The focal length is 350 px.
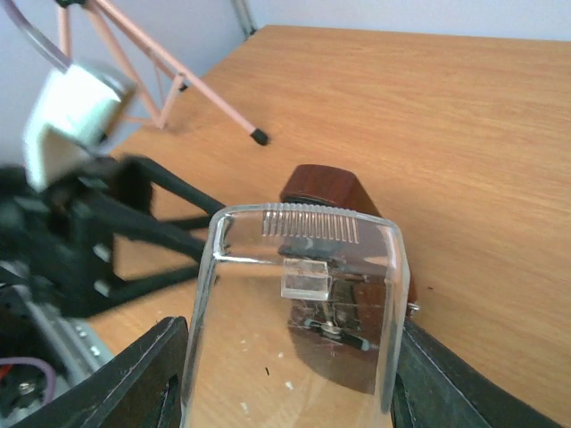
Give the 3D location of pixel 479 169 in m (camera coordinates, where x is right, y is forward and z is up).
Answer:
(0.230, 0.408, 0.049)

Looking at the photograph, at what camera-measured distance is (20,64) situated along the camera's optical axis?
58.0 cm

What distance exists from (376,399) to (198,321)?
0.145 ft

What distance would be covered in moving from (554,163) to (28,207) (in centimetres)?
48.0

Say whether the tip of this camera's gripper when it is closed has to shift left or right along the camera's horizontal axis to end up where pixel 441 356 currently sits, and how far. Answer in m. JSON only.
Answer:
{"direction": "right", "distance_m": 0.030}

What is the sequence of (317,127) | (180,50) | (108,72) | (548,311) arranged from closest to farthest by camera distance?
(108,72), (548,311), (317,127), (180,50)

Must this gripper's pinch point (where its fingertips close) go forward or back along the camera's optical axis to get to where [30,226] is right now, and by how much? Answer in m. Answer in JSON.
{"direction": "forward", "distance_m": 0.082}

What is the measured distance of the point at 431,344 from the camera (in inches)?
2.85

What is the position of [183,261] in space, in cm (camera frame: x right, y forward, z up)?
(-12.8, 44.9, -6.4)

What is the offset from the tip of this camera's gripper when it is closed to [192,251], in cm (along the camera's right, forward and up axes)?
(-5.1, 10.0, 1.2)

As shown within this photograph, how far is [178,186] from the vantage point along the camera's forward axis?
10.21 inches

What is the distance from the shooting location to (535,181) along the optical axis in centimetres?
37.8

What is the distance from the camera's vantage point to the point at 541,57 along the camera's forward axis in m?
0.499

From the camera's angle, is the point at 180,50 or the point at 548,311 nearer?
the point at 548,311

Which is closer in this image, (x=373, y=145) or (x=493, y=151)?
(x=493, y=151)

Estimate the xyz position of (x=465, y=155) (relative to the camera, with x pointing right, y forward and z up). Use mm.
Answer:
(224, 428, 69)

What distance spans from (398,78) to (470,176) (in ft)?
0.782

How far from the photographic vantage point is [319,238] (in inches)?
3.12

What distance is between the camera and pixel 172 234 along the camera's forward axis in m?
0.190

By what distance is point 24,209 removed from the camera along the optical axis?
0.174 metres

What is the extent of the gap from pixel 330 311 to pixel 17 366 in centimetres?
47.4

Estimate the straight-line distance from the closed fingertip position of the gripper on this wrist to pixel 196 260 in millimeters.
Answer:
116

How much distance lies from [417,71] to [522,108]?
0.566ft

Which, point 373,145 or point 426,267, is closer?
point 426,267

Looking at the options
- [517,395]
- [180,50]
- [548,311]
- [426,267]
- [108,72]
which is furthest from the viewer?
[180,50]

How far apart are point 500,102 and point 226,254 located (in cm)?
51.7

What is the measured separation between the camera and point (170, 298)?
418 mm
